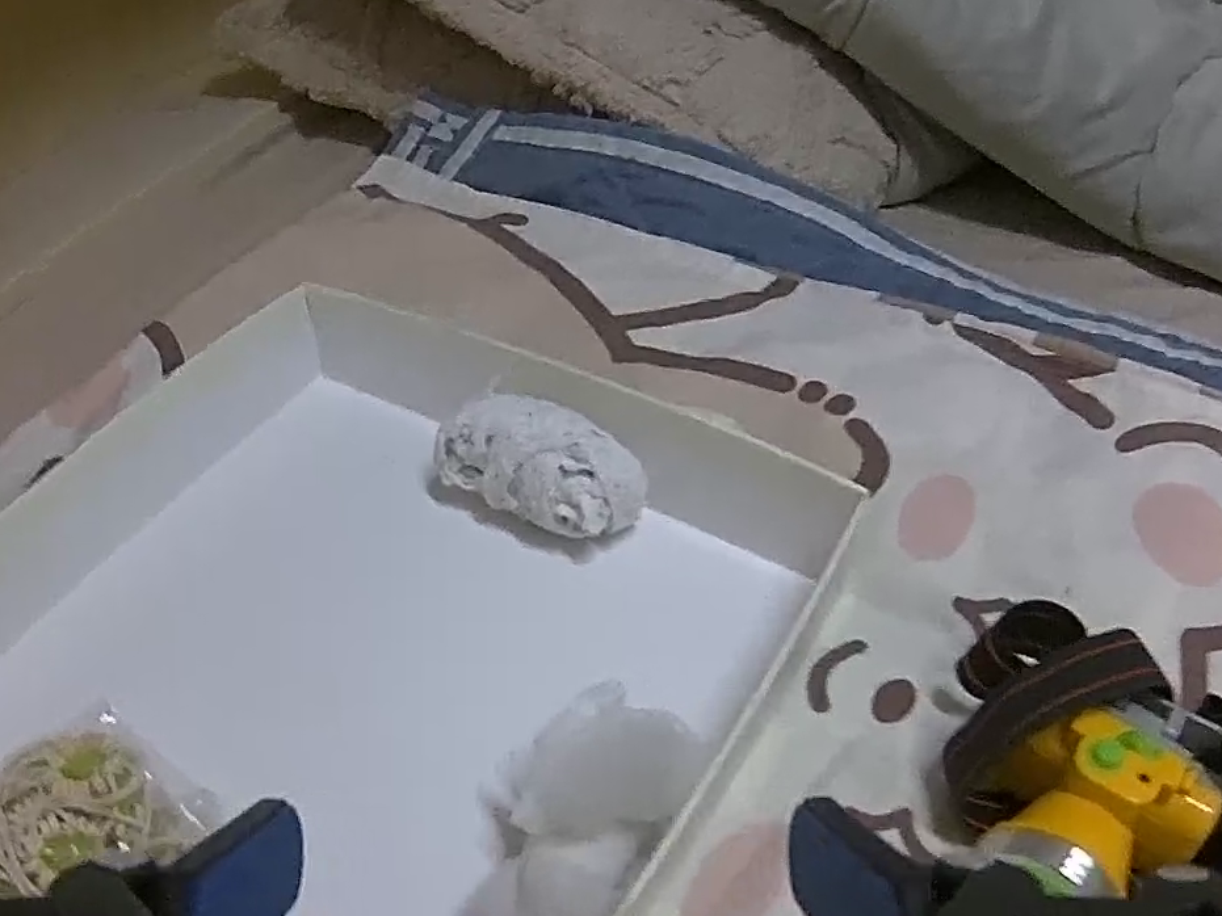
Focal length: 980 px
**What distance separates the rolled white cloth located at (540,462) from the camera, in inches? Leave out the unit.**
13.8

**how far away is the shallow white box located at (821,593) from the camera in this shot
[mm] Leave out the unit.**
296

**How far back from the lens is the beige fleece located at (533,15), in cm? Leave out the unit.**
50.2

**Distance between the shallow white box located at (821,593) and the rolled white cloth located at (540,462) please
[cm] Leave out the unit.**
11.3

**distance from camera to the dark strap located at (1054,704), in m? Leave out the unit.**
0.253

